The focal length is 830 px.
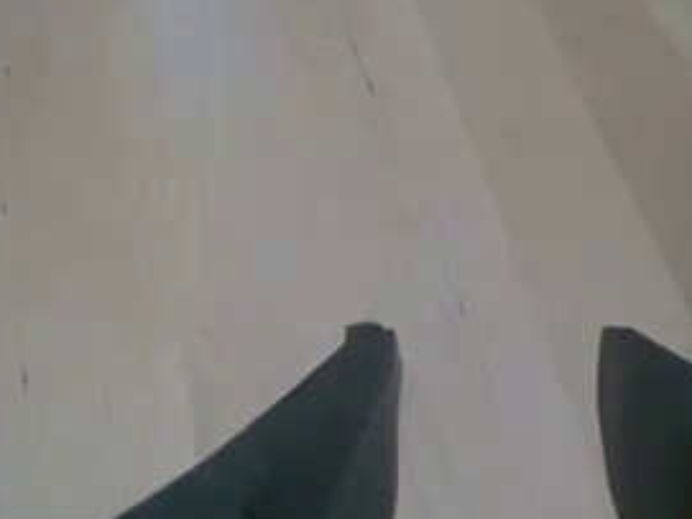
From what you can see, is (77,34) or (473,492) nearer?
(473,492)

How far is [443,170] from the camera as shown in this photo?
24.6cm

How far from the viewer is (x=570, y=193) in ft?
0.822

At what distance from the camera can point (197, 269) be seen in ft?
0.691

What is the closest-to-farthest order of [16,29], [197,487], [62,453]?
[197,487]
[62,453]
[16,29]

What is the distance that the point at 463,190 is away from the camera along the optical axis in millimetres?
243

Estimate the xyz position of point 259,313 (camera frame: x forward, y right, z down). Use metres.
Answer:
(0.207, -0.021, 0.013)

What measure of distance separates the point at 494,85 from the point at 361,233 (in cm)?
8.1

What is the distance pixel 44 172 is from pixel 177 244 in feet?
0.129

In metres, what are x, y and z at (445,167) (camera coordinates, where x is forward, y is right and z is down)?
(0.246, 0.030, -0.027)

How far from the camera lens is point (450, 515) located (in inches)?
7.31

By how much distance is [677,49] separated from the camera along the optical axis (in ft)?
0.999

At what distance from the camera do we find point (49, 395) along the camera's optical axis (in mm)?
186

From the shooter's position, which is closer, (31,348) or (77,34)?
(31,348)

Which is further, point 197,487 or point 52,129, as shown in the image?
point 52,129

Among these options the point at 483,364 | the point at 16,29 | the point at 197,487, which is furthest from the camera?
the point at 16,29

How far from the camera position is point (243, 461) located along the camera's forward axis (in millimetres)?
72

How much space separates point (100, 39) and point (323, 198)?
0.273 feet

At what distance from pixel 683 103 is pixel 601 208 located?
2.68 inches

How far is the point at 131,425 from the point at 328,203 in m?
0.080

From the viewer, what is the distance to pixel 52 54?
0.243 metres

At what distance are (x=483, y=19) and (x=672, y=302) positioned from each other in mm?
122

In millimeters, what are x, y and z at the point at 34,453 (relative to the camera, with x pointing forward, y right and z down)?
(178, -64, 40)
